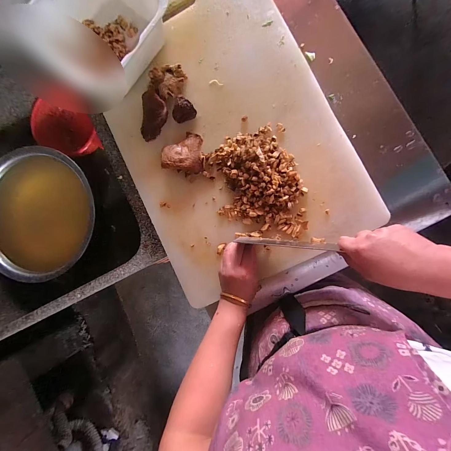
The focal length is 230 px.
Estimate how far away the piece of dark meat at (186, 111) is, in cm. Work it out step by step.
Endpoints: (182, 95), (182, 123)
Actual size ≈ 5.4 cm
Size in the image = 123 - 95 = 28 px
Depth = focal length * actual size / size in the image = 230 * 5.4 / 28 = 44.4 cm
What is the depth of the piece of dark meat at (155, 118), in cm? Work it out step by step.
Endpoints: (151, 89), (149, 141)
Actual size ≈ 10.1 cm
Size in the image = sqrt((151 - 149)^2 + (141 - 89)^2) = 52 px
Depth = focal length * actual size / size in the image = 230 * 10.1 / 52 = 44.7 cm
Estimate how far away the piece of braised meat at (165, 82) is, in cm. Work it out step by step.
Endpoints: (149, 78), (187, 78)
Actual size ≈ 7.4 cm
Size in the image = 187 - 149 = 38 px
Depth = focal length * actual size / size in the image = 230 * 7.4 / 38 = 44.8 cm
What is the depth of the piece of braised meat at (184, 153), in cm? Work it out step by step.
Endpoints: (161, 153), (202, 153)
Actual size ≈ 7.8 cm
Size in the image = 202 - 161 = 41 px
Depth = focal length * actual size / size in the image = 230 * 7.8 / 41 = 43.8 cm
